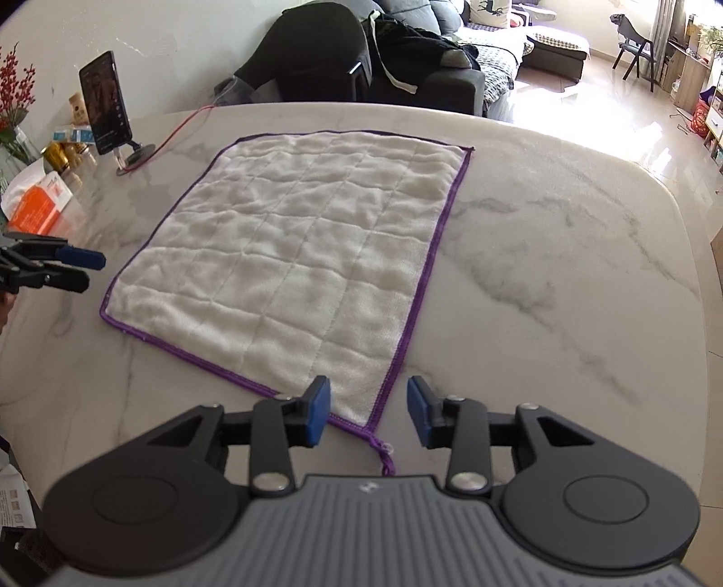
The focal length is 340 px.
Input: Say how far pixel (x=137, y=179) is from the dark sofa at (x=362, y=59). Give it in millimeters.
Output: approx. 726mm
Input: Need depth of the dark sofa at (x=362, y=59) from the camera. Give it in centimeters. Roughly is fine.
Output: approx. 79cm
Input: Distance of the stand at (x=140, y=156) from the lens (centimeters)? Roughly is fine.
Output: approx. 43cm
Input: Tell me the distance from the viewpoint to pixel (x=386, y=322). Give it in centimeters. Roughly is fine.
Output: approx. 21cm
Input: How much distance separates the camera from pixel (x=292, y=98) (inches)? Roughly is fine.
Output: approx. 45in
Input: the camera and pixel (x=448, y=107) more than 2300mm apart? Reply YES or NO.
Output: NO
